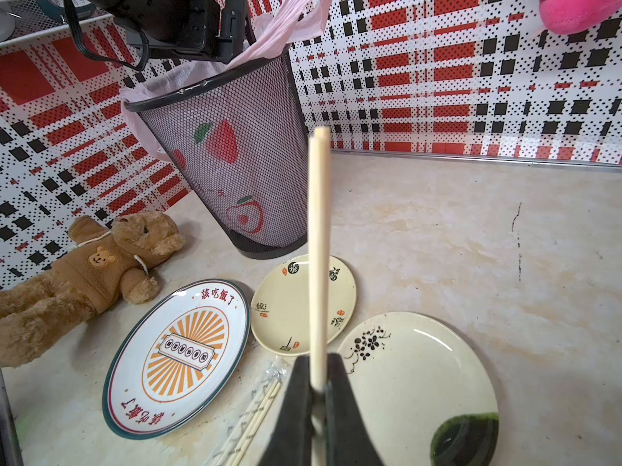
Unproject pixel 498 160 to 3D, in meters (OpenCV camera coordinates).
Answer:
(0.363, -0.130, 0.495)

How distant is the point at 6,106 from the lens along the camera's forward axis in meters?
0.490

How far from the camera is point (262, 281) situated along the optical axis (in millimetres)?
436

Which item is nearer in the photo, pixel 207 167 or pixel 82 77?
pixel 207 167

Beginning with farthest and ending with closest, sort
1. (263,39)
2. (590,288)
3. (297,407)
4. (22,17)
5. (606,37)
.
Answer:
1. (22,17)
2. (606,37)
3. (590,288)
4. (263,39)
5. (297,407)

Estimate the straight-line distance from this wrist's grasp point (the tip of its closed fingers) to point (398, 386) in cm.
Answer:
22.3

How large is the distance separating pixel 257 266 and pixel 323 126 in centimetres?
45.6

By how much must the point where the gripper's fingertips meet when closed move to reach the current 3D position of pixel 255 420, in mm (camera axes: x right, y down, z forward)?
(-62, 139, 189)

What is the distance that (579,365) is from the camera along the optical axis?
0.248m

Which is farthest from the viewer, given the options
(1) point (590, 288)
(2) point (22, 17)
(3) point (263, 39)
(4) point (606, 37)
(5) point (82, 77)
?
(5) point (82, 77)

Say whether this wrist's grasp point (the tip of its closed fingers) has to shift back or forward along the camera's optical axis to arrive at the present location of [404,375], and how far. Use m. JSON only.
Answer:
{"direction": "forward", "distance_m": 0.183}

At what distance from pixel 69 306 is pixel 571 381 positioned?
25.56 inches

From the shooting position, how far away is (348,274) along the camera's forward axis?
0.377 metres

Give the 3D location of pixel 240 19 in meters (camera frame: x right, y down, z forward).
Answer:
(-0.076, -0.216, 0.281)

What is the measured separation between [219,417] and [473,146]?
0.617 m

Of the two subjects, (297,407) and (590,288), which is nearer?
(297,407)

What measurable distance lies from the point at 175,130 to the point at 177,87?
0.161 metres

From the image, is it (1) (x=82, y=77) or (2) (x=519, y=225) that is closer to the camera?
(2) (x=519, y=225)

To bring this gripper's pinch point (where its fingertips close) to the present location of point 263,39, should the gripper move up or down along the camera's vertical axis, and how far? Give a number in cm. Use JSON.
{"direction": "up", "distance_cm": 20.9}

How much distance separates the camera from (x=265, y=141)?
1.143 feet

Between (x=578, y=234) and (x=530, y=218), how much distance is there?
5.5cm

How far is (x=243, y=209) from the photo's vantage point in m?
0.394

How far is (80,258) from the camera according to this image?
46.0cm

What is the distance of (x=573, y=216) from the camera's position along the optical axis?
1.209 ft

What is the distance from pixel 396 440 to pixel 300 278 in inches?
8.81

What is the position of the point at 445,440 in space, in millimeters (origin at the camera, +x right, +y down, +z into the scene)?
(118, 169, 228)

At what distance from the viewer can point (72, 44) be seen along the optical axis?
21.22 inches
